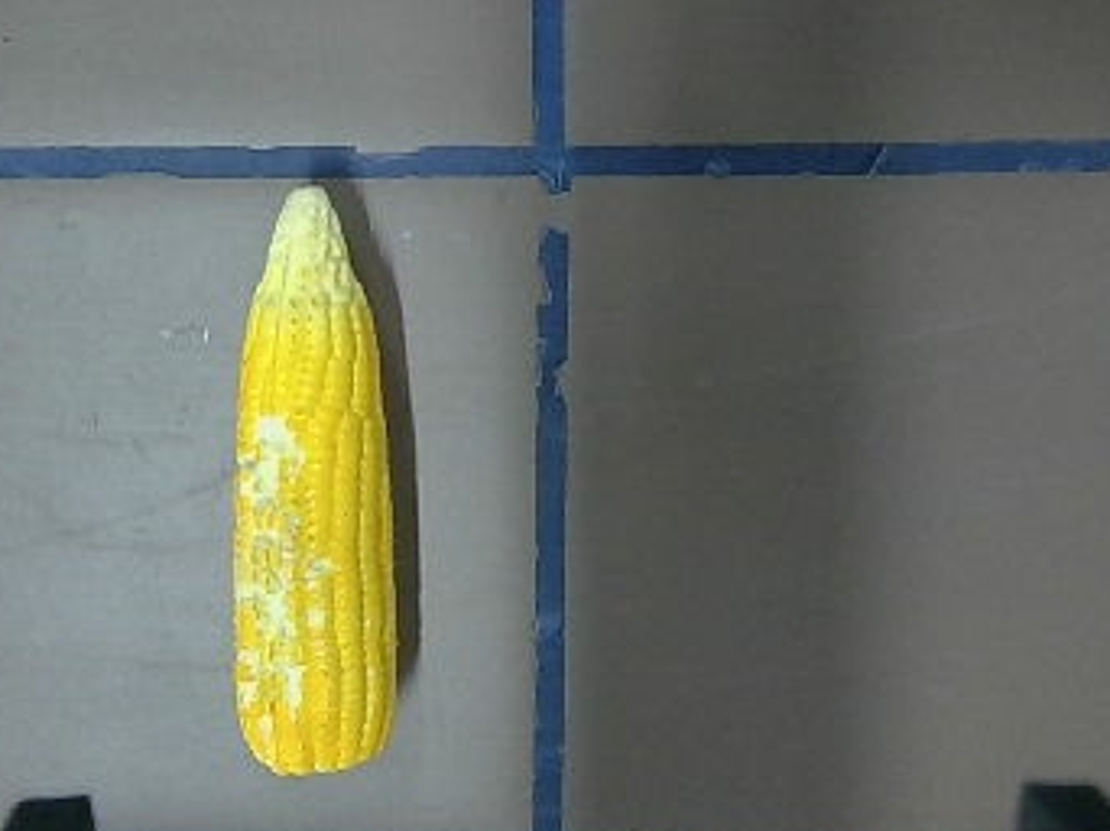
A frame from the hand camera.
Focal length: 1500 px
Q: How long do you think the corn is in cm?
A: Approx. 18.0 centimeters.
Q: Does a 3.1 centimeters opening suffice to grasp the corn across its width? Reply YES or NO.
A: NO.
